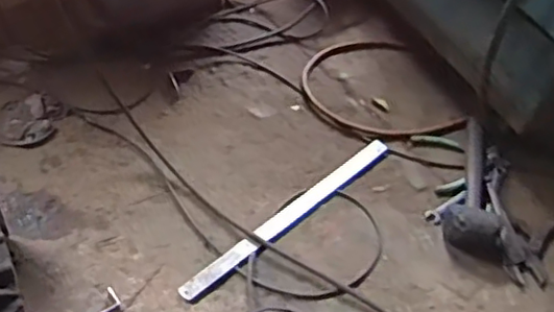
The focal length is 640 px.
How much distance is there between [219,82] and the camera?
141.3 centimetres

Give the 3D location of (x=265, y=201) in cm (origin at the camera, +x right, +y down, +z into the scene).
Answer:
(-2.8, 8.6, 121.9)

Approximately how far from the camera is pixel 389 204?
4.178 ft

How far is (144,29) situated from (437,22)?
0.610 meters

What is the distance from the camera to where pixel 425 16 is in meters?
1.462

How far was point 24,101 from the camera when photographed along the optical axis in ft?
4.183

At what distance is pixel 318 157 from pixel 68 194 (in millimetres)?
502

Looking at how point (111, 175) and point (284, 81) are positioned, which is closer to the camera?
point (111, 175)

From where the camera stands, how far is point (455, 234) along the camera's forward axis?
3.961ft

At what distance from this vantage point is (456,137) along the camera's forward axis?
1.374 metres

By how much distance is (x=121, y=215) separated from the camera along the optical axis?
1.152 metres

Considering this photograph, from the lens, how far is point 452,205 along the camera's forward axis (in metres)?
1.250

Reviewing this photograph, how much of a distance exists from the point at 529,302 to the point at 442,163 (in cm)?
29.5

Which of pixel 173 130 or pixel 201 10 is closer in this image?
pixel 173 130

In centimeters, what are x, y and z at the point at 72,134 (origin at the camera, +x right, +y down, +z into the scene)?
(-41.7, -4.6, 124.4)

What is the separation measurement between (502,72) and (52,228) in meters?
0.869

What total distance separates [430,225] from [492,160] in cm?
20.5

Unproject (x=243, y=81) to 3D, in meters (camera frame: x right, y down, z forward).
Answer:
(-0.081, -0.164, 1.427)

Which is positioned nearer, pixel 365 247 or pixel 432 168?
pixel 365 247

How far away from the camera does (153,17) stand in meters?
1.367

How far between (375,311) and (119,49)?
2.468ft
